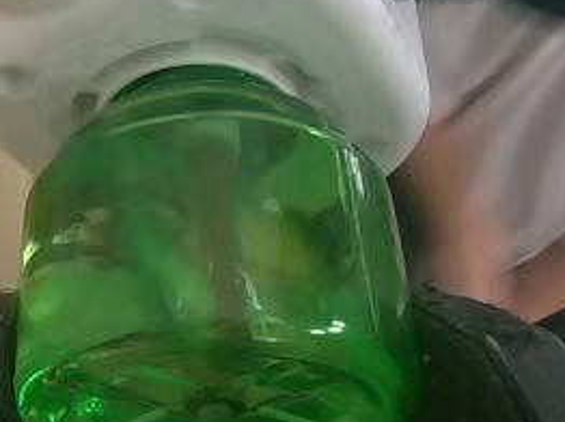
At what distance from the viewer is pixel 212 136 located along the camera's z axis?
81 mm

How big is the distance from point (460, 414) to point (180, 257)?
2.9 cm

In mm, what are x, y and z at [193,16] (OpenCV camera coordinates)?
(-9, -20, 87)

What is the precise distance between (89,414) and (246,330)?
0.075 ft

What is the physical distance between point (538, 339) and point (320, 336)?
19mm

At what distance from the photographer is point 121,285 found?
0.076 metres

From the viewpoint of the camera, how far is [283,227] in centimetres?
8.0

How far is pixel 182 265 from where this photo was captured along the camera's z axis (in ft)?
0.250

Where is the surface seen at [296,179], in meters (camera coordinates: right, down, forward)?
(0.001, -0.003, 0.083)

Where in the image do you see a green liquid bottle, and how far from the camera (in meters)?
(216, 289), 0.075 meters

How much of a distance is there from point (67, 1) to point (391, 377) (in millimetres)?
49

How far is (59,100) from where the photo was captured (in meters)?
0.103

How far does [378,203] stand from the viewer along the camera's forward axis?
0.299 feet

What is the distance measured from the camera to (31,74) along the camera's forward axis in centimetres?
9.3

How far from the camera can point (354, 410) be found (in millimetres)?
88
